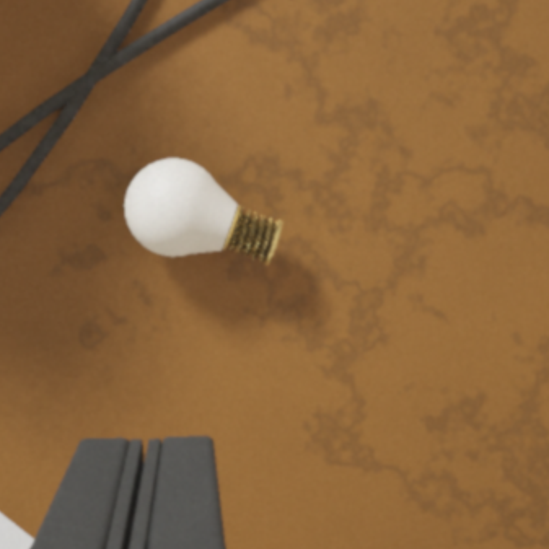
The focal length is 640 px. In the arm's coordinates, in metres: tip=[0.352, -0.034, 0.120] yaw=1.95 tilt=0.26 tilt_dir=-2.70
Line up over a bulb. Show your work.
Bulb: at (193, 214)
Spot straight below the gripper: (190, 333)
Error right in the picture ≈ 0.004 m
Error up in the picture ≈ 0.039 m
Picture right, in the arm's axes = (cos(yaw), sin(yaw)) = (cos(1.95), sin(1.95)) = (-0.370, 0.929)
Picture up, in the arm's axes = (-sin(yaw), cos(yaw)) = (-0.929, -0.370)
Move = error right × picture right + error up × picture up = 0.004 × (-0.370, 0.929) + 0.039 × (-0.929, -0.370) = (-0.038, -0.011) m
New position = tip + move = (0.352, -0.034) + (-0.038, -0.011) = (0.314, -0.045) m
Distance to move = √((-0.038)² + (-0.011)²) = 0.040 m
Already lined up (within 0.02 m)? 0.040 ≥ 0.02, so no
